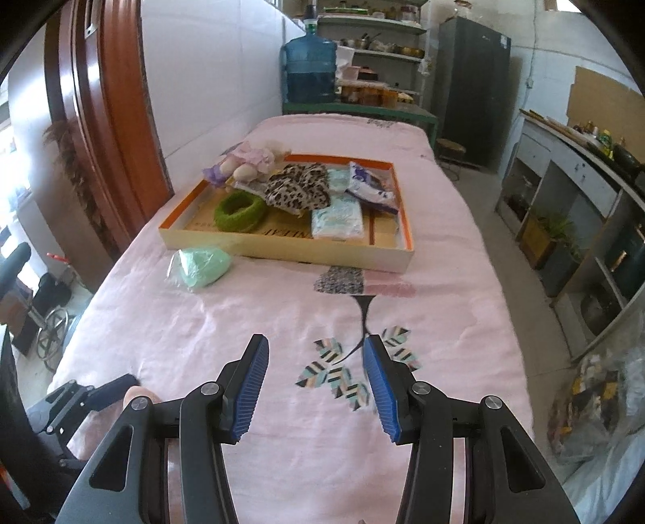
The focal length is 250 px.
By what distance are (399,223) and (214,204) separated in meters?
0.267

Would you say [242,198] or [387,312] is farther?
[242,198]

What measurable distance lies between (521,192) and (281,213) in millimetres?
1646

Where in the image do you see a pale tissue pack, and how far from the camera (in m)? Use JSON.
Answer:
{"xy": [336, 215], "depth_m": 0.273}

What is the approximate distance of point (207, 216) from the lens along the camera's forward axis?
0.323m

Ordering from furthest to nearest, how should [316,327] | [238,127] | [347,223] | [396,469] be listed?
[238,127] > [347,223] > [316,327] > [396,469]

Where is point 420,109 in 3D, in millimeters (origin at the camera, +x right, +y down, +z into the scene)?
(607, -985, 1139)

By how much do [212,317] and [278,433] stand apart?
121 mm

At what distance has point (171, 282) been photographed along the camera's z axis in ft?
0.800

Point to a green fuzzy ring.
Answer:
(238, 211)

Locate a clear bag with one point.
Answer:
(203, 261)

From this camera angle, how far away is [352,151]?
1.635ft

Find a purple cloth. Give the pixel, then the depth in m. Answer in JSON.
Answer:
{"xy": [213, 173], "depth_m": 0.312}

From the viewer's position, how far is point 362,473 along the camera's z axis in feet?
0.424

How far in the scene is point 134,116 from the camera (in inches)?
9.72

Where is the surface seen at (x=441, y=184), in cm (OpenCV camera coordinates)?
(23.7, -17.6, 41.4)

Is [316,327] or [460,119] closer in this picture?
[316,327]

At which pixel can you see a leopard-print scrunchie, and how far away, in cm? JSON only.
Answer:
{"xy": [298, 187], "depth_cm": 27.4}

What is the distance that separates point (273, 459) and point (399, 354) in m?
0.130

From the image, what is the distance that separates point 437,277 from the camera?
0.826 ft

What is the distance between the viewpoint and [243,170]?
0.275 metres

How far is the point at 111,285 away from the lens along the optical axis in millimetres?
239

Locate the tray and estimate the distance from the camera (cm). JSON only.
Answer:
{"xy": [281, 248], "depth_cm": 25.5}
